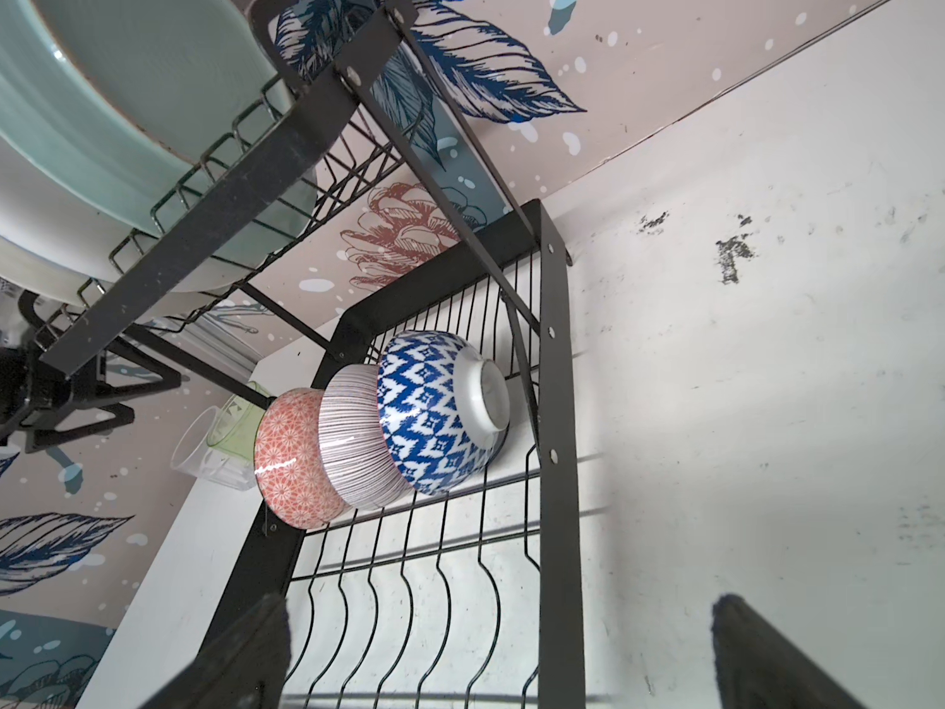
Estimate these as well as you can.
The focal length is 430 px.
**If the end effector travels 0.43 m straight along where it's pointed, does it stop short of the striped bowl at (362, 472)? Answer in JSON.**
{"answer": false}

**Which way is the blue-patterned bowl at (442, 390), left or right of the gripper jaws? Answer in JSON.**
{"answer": "left"}

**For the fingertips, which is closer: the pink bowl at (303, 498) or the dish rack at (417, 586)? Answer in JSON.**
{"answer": "dish rack"}

